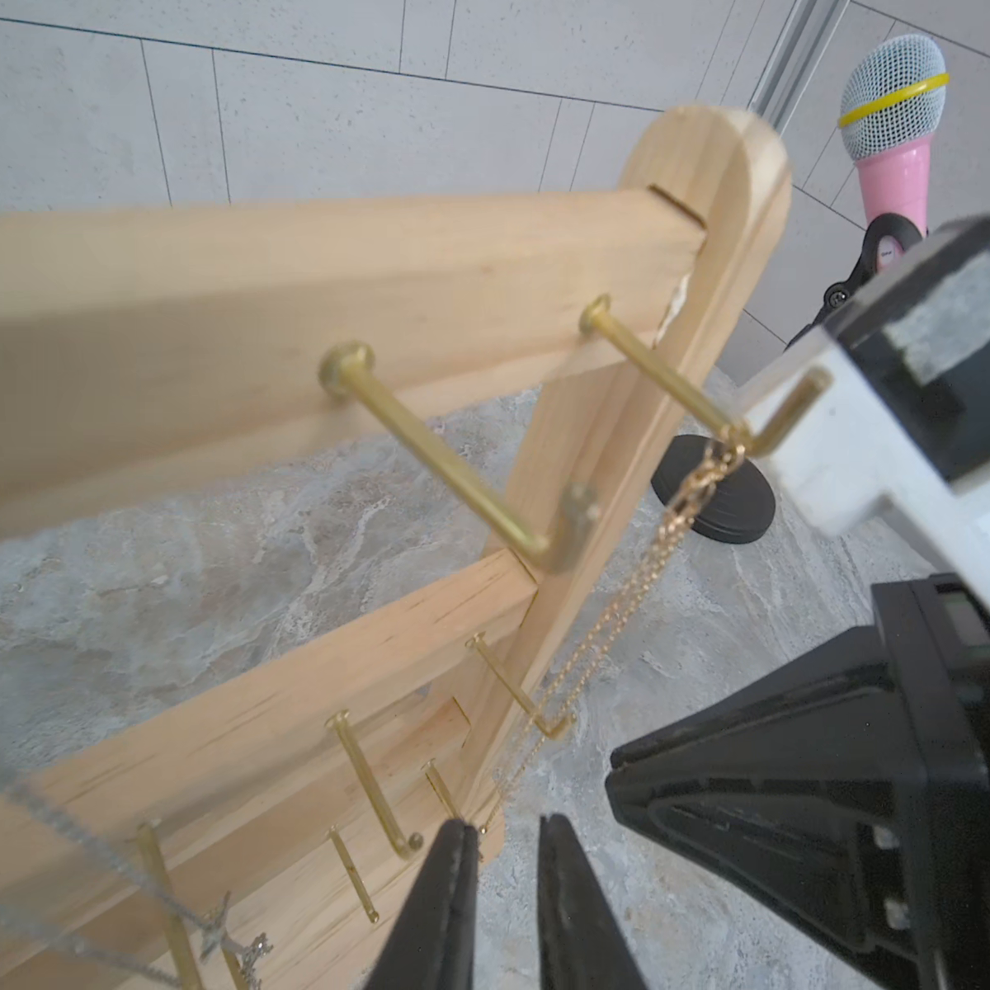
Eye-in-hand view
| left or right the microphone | Right |
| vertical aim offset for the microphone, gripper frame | Up: 14.1 centimeters |
